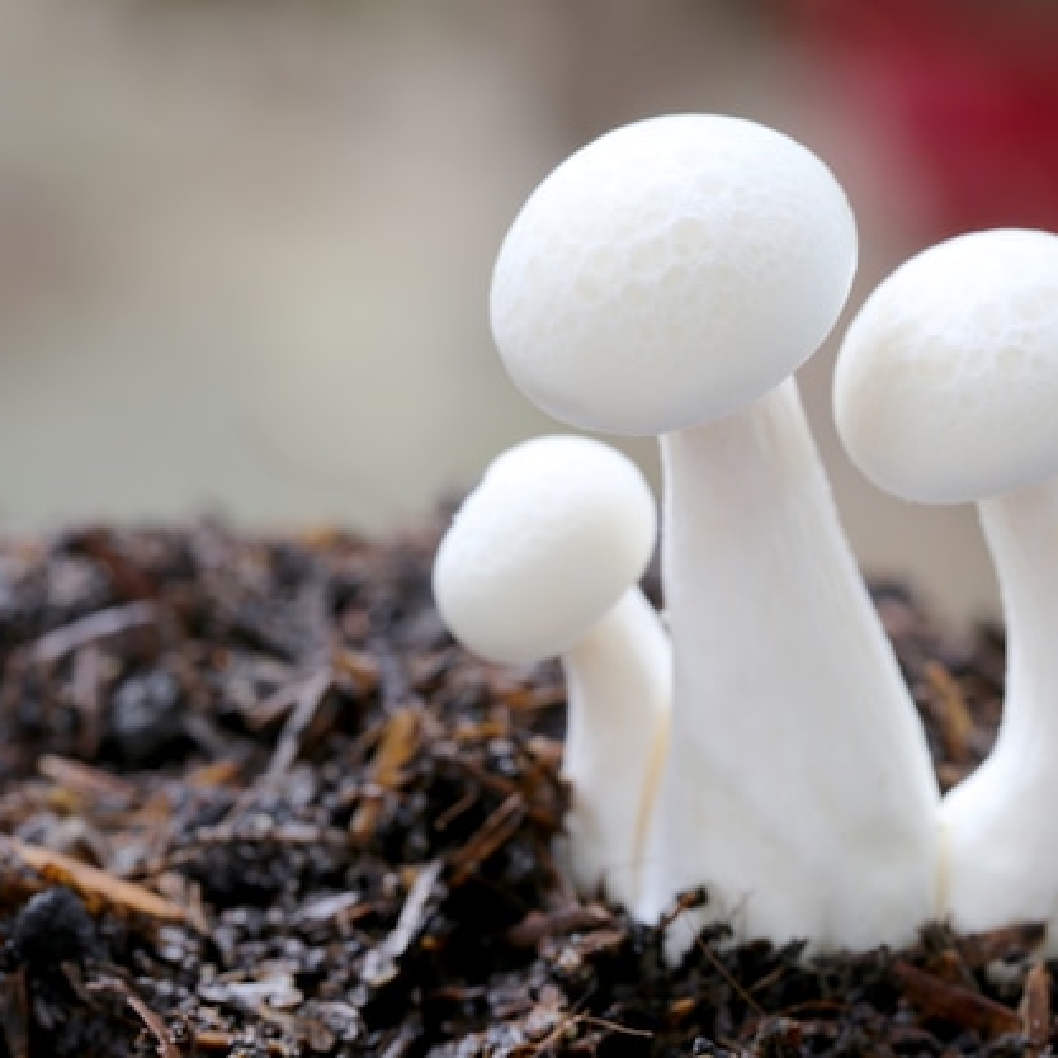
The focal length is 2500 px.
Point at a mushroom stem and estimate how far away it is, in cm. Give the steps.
Position in the image: (785, 701)
Opposite edges: (734, 417), (825, 945)
Span in the image = sqrt((825 - 734)^2 + (945 - 417)^2) = 536 px
Real span: about 3.9 cm
Depth = focal length * real span / span in the image = 2500 * 3.9 / 536 = 18.2 cm
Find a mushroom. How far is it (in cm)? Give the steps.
Position in the image: (749, 518)
Opposite edges: (643, 123), (833, 945)
Span in the image = sqrt((833 - 643)^2 + (945 - 123)^2) = 844 px
Real span: about 6.0 cm
Depth = focal length * real span / span in the image = 2500 * 6.0 / 844 = 17.8 cm
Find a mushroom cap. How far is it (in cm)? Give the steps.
Position in the image: (671, 272)
Opposite edges: (503, 356), (841, 189)
Span in the image = sqrt((841 - 503)^2 + (356 - 189)^2) = 377 px
Real span: about 2.4 cm
Depth = focal length * real span / span in the image = 2500 * 2.4 / 377 = 15.9 cm
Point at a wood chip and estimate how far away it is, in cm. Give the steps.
Position in the image: (97, 884)
Opposite edges: (8, 846), (189, 919)
Span in the image = sqrt((189 - 8)^2 + (919 - 846)^2) = 195 px
Real span: about 1.5 cm
Depth = focal length * real span / span in the image = 2500 * 1.5 / 195 = 19.2 cm
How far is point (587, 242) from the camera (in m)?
0.16
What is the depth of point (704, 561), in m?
0.18
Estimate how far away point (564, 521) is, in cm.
18.1
